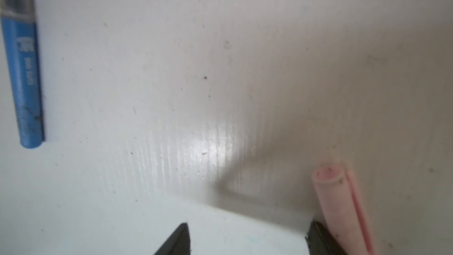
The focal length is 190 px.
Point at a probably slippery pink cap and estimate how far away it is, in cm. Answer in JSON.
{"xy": [335, 179], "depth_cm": 7.9}
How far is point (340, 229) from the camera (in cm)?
8.2
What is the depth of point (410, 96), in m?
0.07
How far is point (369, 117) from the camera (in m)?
0.07
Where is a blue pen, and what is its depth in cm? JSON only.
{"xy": [26, 97], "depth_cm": 11.5}
